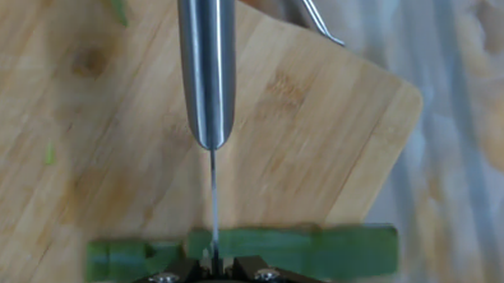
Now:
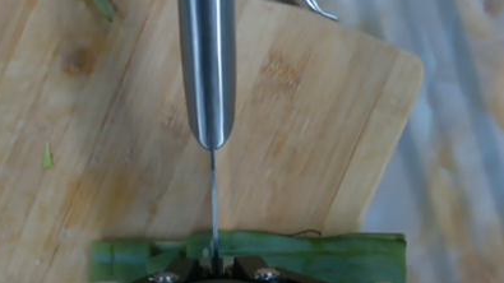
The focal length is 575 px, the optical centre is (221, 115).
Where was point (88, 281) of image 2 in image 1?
[84, 280]
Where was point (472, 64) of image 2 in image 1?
[468, 100]
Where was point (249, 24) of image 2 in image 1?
[259, 42]
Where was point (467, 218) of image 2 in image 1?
[450, 248]
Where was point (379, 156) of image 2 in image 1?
[373, 181]
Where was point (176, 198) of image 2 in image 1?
[173, 204]
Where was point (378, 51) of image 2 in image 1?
[381, 80]
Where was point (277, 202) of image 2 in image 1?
[270, 216]
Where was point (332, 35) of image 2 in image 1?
[338, 60]
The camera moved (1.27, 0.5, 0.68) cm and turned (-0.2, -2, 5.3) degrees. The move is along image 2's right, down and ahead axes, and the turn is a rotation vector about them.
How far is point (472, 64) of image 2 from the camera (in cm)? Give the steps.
Same point in image 1: (468, 100)
Lens distortion: small
Without the rotation = (468, 100) rotated by (0.2, 2, -5.3) degrees = (490, 74)
Shift in x = 490 - 472 = 18 px
Pixels from centre = 490 - 221 = 269 px
Depth = (focal length * move right - pixels from centre * move ahead) / shift = (575 * 1.27 - 269 * 0.68) / 18 = (730.25 - 182.92) / 18 = 547.33 / 18 = 30.4 cm
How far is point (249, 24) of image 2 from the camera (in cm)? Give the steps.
Same point in image 1: (259, 42)
Lens distortion: small
Without the rotation = (259, 42) rotated by (0.2, 2, -5.3) degrees = (272, 36)
Shift in x = 272 - 249 = 23 px
Pixels from centre = 272 - 221 = 51 px
Depth = (focal length * move right - pixels from centre * move ahead) / shift = (575 * 1.27 - 51 * 0.68) / 23 = (730.25 - 34.68) / 23 = 695.57 / 23 = 30.2 cm
